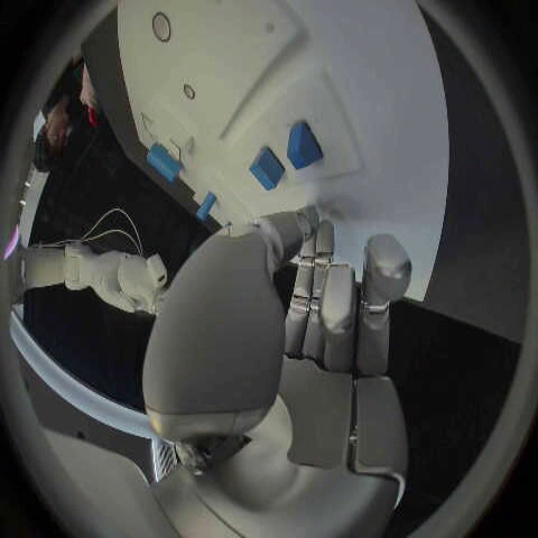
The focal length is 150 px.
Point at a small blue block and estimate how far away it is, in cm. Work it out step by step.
Location: (303, 148)
Edges: (292, 127), (310, 164)
Apparent size = √((310 - 292)² + (164 - 127)²) = 41 px
True size ≈ 2.1 cm
Depth = focal length · true size / apparent size = 150 · 2.1 / 41 = 7.7 cm
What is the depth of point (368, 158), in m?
0.068
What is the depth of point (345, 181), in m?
0.091
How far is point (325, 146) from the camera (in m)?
0.075
